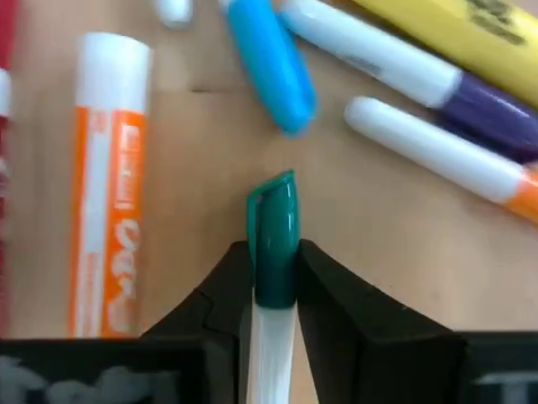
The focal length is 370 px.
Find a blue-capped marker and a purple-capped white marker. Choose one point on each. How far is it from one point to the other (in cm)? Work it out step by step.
Blue-capped marker: at (272, 61), depth: about 9.6 cm
Purple-capped white marker: at (479, 111), depth: about 9.8 cm
Gap in the image plane: about 5.7 cm
Depth gap = 9.8 - 9.6 = 0.2 cm
Distance = sqrt(gap in the image plane^2 + depth gap^2) = sqrt(5.7^2 + 0.2^2) = 5.7 cm
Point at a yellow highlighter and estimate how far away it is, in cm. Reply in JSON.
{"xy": [482, 31], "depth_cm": 9.2}
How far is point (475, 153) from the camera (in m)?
0.101
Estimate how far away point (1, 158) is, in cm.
10.7
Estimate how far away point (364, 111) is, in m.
0.103
